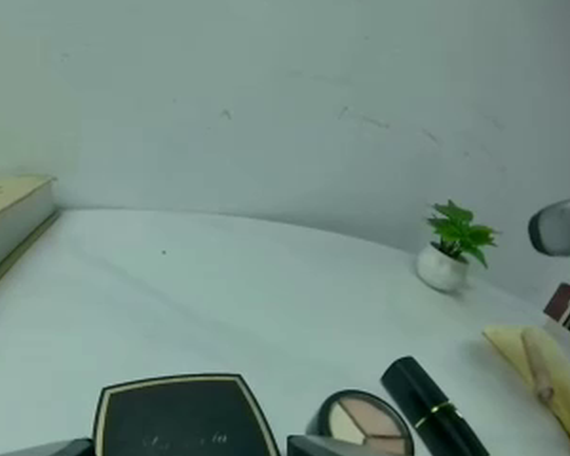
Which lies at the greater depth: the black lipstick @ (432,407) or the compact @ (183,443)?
black lipstick

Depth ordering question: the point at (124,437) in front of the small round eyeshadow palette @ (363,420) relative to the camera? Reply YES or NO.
YES

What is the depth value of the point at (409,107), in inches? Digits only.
17.8

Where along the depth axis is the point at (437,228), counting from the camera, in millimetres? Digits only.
330

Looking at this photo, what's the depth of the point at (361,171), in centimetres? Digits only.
45.5

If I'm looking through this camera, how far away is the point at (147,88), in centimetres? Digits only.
29.2

